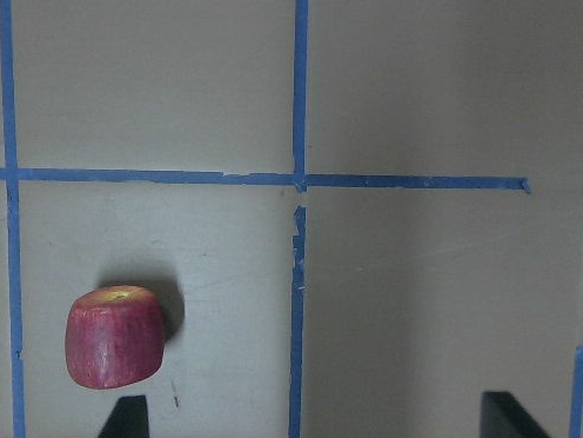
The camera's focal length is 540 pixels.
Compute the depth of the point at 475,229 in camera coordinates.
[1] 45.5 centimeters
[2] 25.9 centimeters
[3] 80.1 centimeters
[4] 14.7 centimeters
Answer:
1
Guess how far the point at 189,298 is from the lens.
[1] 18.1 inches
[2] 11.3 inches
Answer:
1
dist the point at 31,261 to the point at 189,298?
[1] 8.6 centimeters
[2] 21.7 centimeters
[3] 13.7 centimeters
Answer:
3
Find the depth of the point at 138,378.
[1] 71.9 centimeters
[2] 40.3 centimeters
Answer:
2
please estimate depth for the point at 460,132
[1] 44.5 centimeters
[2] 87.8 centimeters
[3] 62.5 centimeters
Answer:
1
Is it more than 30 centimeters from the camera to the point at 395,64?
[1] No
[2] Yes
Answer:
2
